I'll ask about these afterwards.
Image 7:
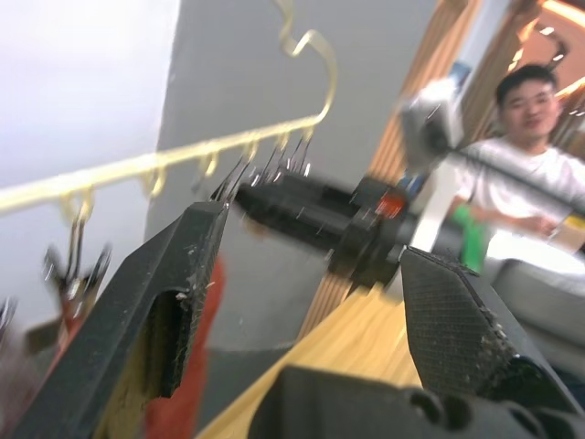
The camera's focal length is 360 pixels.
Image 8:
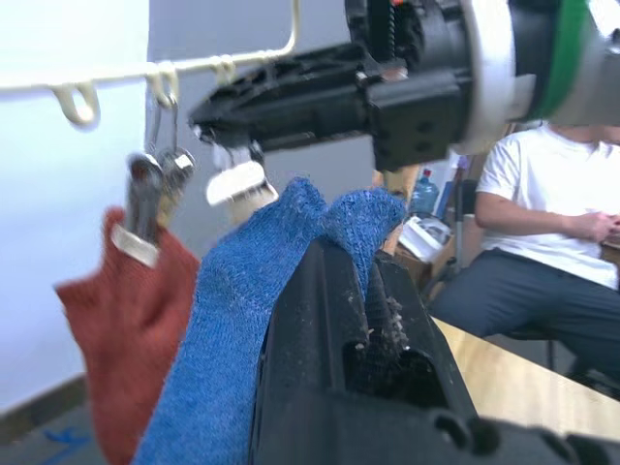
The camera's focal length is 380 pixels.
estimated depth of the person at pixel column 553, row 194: 98.7 cm
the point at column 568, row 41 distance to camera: 13.3 cm
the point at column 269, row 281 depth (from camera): 11.1 cm
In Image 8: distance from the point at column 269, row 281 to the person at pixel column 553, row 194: 109.0 cm
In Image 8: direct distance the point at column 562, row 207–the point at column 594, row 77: 100.8 cm
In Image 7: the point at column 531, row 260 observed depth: 18.5 cm
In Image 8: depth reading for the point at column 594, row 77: 13.8 cm
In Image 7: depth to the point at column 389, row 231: 17.3 cm
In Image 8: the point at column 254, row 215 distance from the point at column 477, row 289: 91.5 cm
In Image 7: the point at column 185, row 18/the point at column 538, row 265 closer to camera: The point at column 538, row 265
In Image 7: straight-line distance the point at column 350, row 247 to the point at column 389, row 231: 2.0 cm
